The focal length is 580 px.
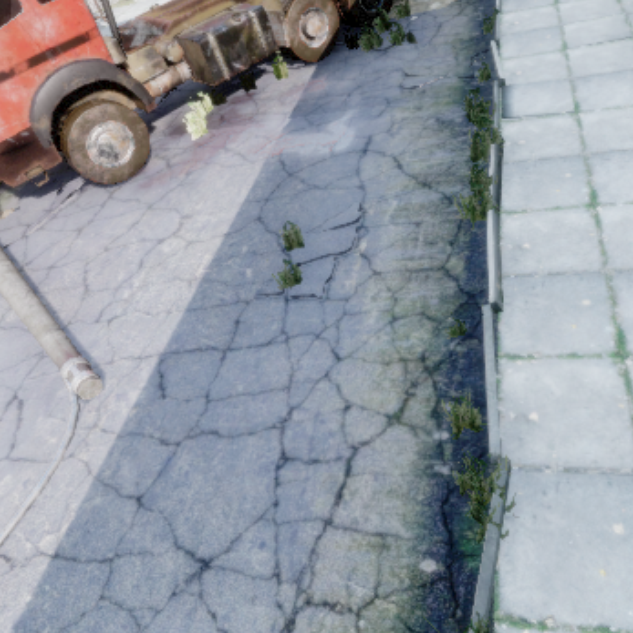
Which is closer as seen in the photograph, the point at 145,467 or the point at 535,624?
the point at 535,624

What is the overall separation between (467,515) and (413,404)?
3.36ft

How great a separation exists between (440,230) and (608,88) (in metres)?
3.47

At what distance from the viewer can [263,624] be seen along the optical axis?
4228 millimetres

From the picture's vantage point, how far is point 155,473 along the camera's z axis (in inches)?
211

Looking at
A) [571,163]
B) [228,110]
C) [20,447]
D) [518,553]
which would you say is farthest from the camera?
[228,110]

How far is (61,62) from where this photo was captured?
26.2ft

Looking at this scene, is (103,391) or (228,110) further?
(228,110)

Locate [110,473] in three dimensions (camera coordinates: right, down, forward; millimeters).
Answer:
(-1782, 1328, 5507)

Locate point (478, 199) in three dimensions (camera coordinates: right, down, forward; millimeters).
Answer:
(1770, -1280, 6098)

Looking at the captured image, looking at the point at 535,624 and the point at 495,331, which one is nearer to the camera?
the point at 535,624

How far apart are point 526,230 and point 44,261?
6.50 m

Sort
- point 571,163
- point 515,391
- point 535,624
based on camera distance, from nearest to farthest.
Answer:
1. point 535,624
2. point 515,391
3. point 571,163

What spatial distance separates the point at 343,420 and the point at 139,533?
182 cm

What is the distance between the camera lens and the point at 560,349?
16.0ft

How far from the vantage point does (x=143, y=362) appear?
6.38 meters

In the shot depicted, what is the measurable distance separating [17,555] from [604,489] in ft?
15.1

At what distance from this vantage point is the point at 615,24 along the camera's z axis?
27.7 ft

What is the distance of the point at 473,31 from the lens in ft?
32.2

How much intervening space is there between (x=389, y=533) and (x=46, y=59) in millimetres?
7462

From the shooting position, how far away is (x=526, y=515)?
412cm

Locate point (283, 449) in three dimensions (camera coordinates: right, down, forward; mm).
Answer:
(-252, 1072, 5098)

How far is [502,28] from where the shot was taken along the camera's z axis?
9571 mm
